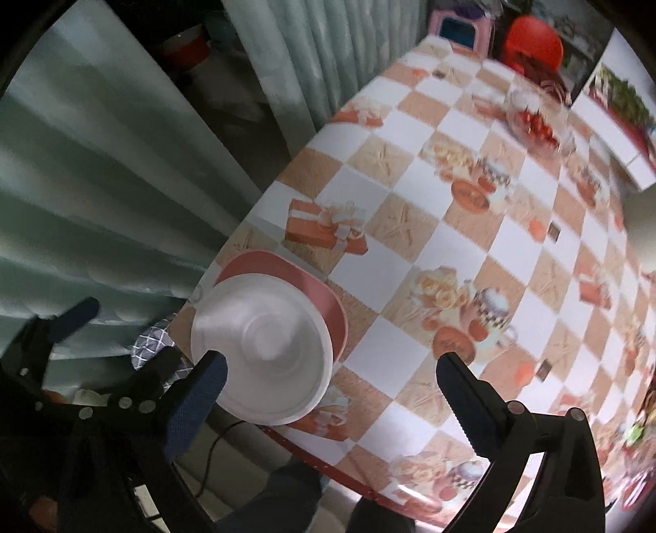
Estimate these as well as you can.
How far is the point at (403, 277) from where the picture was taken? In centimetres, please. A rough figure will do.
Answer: 23 centimeters
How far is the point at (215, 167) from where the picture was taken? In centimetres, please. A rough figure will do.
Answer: 51 centimeters
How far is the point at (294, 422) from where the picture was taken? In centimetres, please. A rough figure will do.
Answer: 22 centimeters
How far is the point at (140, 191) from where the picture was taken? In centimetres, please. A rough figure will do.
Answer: 38 centimeters
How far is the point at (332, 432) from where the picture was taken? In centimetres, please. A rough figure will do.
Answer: 21 centimeters
